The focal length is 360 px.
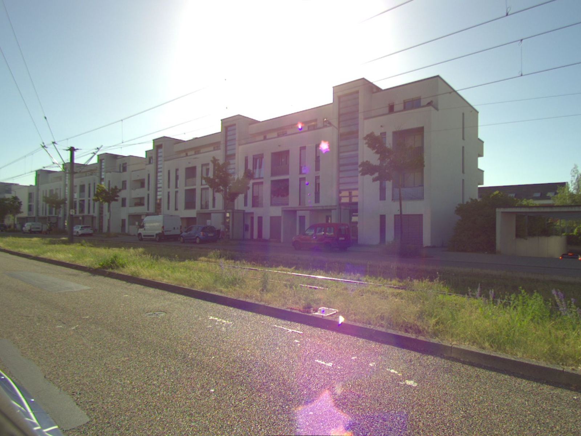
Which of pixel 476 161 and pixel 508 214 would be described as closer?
pixel 508 214

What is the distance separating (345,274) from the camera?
10626mm

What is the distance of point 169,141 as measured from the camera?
1993 inches

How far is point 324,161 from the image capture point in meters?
31.4

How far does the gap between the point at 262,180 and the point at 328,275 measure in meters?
26.6

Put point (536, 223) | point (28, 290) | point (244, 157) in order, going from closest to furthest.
point (28, 290) → point (536, 223) → point (244, 157)

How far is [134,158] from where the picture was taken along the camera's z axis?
199 feet

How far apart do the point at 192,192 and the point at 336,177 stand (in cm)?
2336

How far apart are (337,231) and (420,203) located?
805cm

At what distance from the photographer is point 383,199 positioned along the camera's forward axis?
27.6 m

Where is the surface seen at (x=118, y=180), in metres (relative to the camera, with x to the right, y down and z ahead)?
(-28.44, -6.01, 61.54)

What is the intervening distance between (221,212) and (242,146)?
771 cm

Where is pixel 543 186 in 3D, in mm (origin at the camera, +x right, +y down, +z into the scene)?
(45607, -5486, 63128)

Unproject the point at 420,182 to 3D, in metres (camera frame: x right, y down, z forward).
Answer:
(9.90, -2.61, 27.01)

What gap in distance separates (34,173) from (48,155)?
6707cm

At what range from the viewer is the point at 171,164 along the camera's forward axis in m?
48.5

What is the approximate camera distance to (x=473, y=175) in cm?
3282

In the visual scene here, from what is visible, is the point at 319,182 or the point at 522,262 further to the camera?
the point at 319,182

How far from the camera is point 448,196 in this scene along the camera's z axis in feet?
90.7

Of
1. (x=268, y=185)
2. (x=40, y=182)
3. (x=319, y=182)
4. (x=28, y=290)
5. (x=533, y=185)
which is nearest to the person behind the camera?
(x=28, y=290)

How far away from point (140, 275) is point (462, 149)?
29.3 meters

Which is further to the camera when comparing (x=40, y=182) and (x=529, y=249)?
(x=40, y=182)

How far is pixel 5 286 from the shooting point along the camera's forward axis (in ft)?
29.1
